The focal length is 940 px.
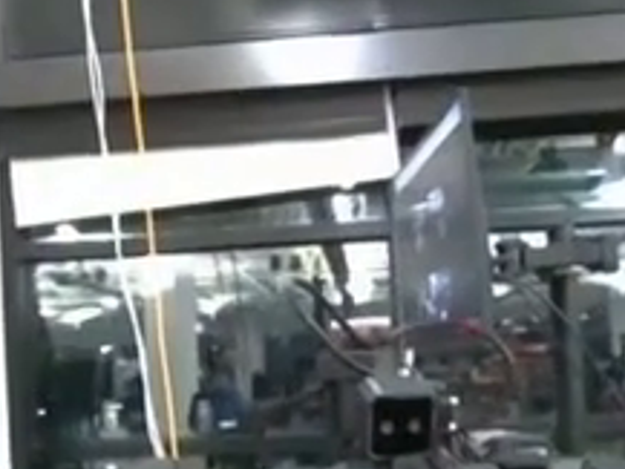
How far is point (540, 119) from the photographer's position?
4.00 m

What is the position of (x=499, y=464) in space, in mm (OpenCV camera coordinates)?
(119, 147, 583)

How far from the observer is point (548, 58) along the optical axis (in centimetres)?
391.4

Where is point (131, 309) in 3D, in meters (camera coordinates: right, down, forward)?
(-0.739, 0.310, 3.792)

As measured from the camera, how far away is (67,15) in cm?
404.2

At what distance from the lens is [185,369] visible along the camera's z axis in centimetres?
372.3

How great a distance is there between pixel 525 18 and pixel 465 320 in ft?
9.77

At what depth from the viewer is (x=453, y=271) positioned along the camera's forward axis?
1293mm

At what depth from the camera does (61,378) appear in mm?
3825

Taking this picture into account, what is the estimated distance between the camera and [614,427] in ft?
12.17

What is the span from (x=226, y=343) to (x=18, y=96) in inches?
53.70

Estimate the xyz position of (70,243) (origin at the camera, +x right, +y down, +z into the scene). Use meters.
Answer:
(-0.999, 0.042, 3.867)

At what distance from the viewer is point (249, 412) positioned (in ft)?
12.05

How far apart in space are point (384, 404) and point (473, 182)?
0.66 meters

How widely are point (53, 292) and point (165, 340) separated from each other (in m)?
0.53

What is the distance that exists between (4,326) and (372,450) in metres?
3.50

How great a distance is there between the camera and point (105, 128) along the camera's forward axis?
156.75 inches
